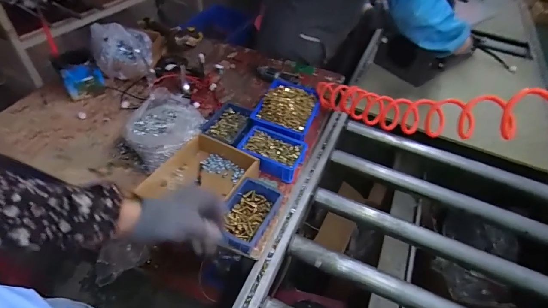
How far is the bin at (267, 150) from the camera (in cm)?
76.9
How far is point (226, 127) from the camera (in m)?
0.812
